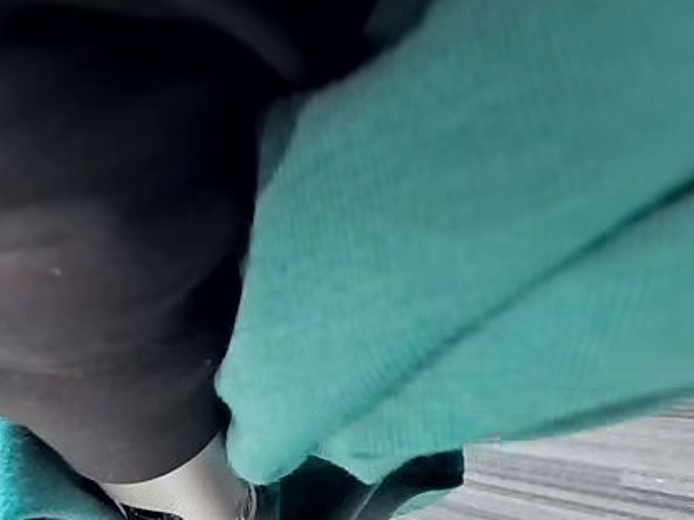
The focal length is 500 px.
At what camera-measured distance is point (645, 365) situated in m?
0.062

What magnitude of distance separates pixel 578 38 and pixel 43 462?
83 millimetres

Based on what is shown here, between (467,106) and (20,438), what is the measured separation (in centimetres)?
7.4

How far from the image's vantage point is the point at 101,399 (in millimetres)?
58

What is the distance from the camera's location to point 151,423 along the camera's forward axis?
6.2cm

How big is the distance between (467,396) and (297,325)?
23 millimetres

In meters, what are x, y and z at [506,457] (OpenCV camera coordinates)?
(0.223, 0.280, 0.711)

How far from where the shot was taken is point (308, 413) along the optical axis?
2.52 inches

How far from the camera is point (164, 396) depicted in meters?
0.061

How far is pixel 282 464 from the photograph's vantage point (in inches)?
2.74

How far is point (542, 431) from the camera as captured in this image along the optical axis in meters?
0.068

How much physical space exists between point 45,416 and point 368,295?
44 mm

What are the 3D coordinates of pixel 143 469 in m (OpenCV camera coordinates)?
(-0.029, 0.030, 0.064)

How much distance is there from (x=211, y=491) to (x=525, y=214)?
59 millimetres

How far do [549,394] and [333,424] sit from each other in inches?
1.06

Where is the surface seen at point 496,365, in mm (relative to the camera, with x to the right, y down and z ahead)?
(18, 13, 62)

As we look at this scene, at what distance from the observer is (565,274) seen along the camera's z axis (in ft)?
0.192

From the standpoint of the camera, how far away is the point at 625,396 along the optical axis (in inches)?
2.56
